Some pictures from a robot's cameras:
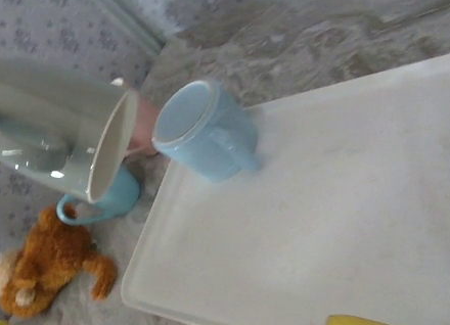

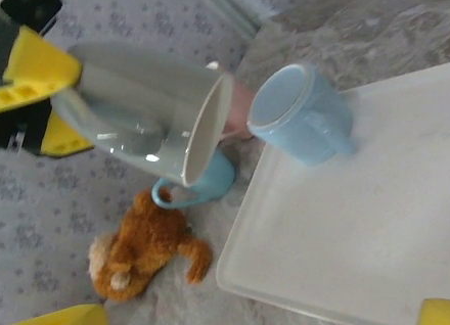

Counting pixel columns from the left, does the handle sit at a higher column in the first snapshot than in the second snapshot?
No
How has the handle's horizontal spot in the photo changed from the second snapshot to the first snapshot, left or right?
Left
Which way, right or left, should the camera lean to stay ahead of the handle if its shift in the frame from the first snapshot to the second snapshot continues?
Right
